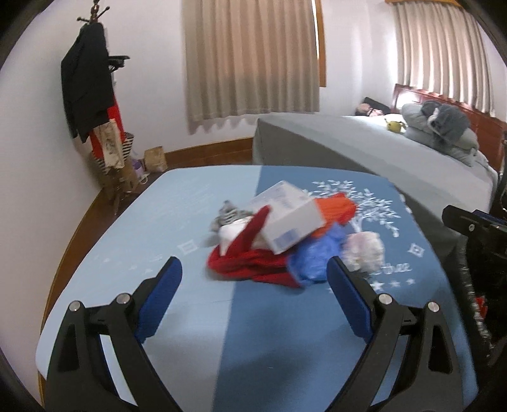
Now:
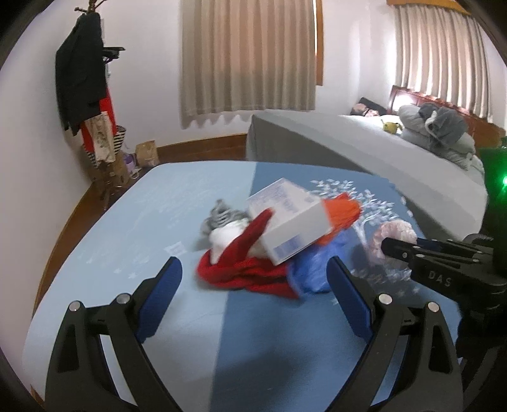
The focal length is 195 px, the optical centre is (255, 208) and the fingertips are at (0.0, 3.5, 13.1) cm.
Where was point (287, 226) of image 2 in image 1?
[284, 221]
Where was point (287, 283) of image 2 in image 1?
[287, 272]
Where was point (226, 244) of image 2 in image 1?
[232, 238]
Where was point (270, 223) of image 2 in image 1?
[269, 218]
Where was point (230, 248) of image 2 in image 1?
[236, 242]
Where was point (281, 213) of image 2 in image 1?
[279, 210]
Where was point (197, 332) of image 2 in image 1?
[203, 326]
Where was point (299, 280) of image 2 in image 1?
[297, 269]
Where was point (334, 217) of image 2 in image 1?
[327, 213]
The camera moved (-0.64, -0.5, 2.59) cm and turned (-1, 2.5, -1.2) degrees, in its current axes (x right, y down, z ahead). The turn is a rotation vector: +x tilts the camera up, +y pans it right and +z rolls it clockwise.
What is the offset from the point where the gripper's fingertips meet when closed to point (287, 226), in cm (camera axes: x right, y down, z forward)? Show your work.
In image 1: (284, 221)
Lens distortion: small
Without the rotation = (284, 221) rotated by (1, -2.5, 1.2) degrees = (275, 218)
Shift in x = 275 - 287 = -12 px
Pixels from centre = 275 - 255 = 20 px
Depth = (focal length · move right - pixels from centre · move ahead) / shift = (195 · (-0.64) - 20 · 2.59) / (-12) = (-124.8 - 51.8) / (-12) = -176.6 / (-12) = 14.7 cm
Right of the camera = (x - centre x) · depth / focal length = (287 - 255) · 14.7 / 195 = 2.4 cm
Down from the camera = (y - centre y) · depth / focal length = (226 - 208) · 14.7 / 195 = 1.4 cm
Offset = (right, down, depth) - fingertips = (2.4, 1.4, 14.7) - (0.0, 3.5, 13.1) = (2.4, -2.1, 1.6) cm
Between the fingers? no
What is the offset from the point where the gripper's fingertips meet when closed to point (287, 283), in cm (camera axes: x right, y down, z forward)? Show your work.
In image 1: (287, 272)
Lens distortion: small
Without the rotation = (287, 272) rotated by (1, -2.5, 1.2) degrees = (277, 268)
Shift in y = 268 - 283 = -15 px
Pixels from centre = 268 - 208 = 60 px
Depth = (focal length · move down - pixels from centre · move ahead) / shift = (195 · (-0.5) - 60 · 2.59) / (-15) = (-97.5 - 155.4) / (-15) = -252.9 / (-15) = 16.9 cm
Right of the camera ≈ 3.0 cm
Down from the camera ≈ 6.9 cm
Offset = (right, down, depth) - fingertips = (3.0, 6.9, 16.9) - (0.0, 3.5, 13.1) = (3.0, 3.4, 3.8) cm
Between the fingers? no
